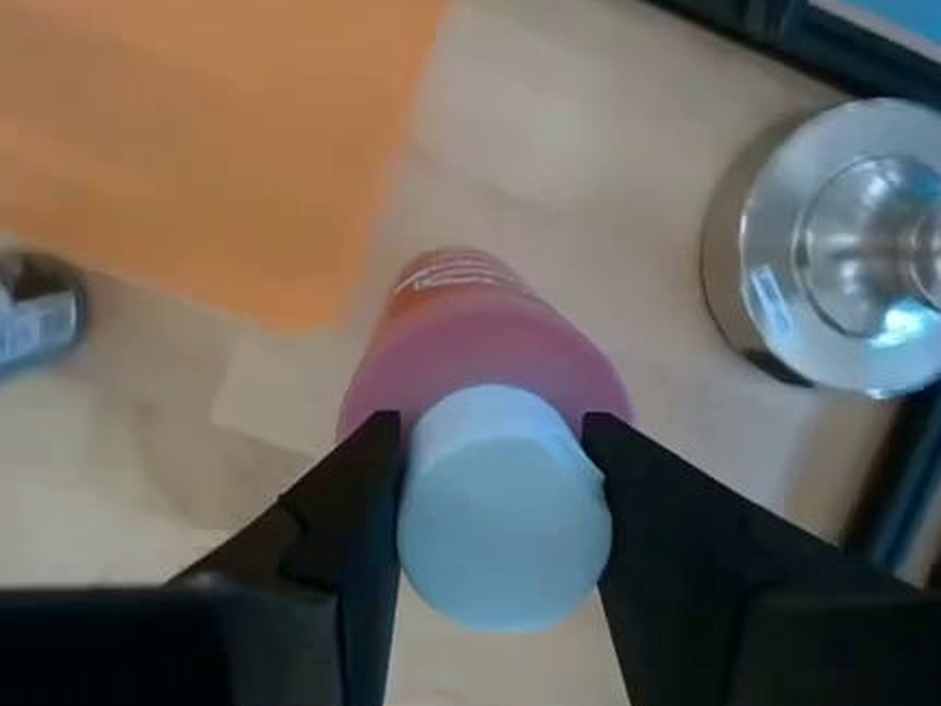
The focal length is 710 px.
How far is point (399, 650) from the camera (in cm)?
34.0
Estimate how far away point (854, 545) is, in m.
0.351
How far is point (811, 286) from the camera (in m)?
0.294
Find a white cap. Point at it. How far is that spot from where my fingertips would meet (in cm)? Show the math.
Where the fingertips would meet: at (500, 445), depth ~ 10.9 cm
White cap: at (506, 513), depth ~ 8.7 cm
Ahead = object depth - fingertip depth = 8.7 - 10.9 = -2.2 cm
Right of the fingertips ~ -0.1 cm
Down from the fingertips ~ 0.5 cm
Straight-line distance = sqrt(ahead**2 + right**2 + down**2) = sqrt((-2.2)**2 + (-0.1)**2 + 0.5**2) = 2.3 cm
